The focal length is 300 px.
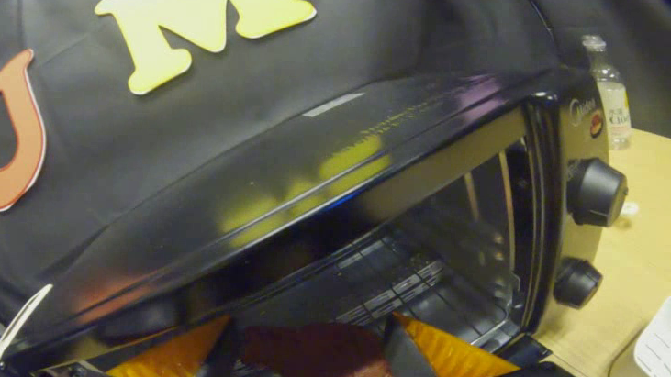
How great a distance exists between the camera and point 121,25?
1.155 feet

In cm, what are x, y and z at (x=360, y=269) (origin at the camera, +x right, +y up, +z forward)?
(2.3, -8.4, 26.0)

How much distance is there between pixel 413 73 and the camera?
54.2cm

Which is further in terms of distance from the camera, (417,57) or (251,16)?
(417,57)

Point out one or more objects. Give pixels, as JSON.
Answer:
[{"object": "clear plastic bottle", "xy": [611, 95]}, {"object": "white slotted container", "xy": [666, 348]}, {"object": "wire rack", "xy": [396, 283]}]

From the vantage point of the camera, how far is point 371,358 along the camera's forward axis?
0.137m

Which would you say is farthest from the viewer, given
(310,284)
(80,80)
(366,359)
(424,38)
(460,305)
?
(424,38)

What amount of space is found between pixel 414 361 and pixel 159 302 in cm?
9.4

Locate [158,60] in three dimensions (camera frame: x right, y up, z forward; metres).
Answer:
(-0.299, 0.264, 0.397)

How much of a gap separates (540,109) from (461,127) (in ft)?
0.128

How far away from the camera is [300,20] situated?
45.8 cm

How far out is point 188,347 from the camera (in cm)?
9.6

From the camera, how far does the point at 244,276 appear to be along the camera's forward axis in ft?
0.237

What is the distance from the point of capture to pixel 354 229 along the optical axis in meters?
0.078

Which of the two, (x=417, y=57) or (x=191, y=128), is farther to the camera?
(x=417, y=57)

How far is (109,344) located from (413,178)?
0.120 meters

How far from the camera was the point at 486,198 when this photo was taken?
0.133m

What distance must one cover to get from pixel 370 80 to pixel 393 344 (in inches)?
20.03
